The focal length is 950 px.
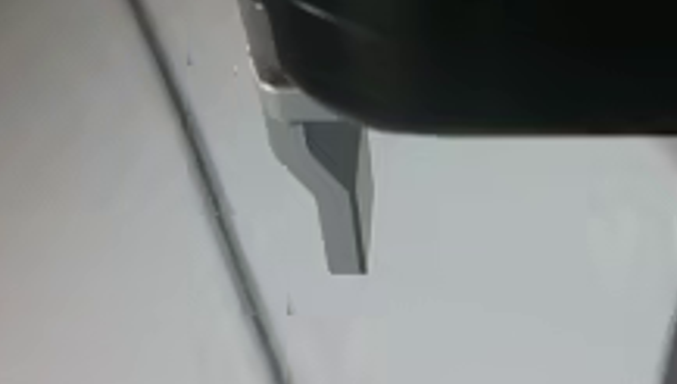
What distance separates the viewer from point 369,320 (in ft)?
1.31

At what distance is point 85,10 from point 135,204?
0.575ft

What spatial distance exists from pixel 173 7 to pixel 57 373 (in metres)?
0.26

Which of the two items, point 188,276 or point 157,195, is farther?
point 157,195

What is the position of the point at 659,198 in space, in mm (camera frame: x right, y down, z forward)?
(149, 3, 428)

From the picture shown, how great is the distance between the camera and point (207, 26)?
56.7 centimetres

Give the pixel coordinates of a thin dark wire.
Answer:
(238,285)

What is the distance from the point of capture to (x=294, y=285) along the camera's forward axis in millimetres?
418

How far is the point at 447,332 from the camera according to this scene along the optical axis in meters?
0.39

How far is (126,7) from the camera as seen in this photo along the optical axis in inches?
23.24

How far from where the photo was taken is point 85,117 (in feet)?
1.71

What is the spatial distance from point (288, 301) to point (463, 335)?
0.08 metres

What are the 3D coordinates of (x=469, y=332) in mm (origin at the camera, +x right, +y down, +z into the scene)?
(54, 58, 387)

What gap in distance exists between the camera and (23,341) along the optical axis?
422 millimetres

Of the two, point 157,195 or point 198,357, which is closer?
point 198,357

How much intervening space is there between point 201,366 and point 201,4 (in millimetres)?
262

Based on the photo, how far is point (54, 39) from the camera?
22.72 inches

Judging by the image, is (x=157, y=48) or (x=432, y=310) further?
(x=157, y=48)
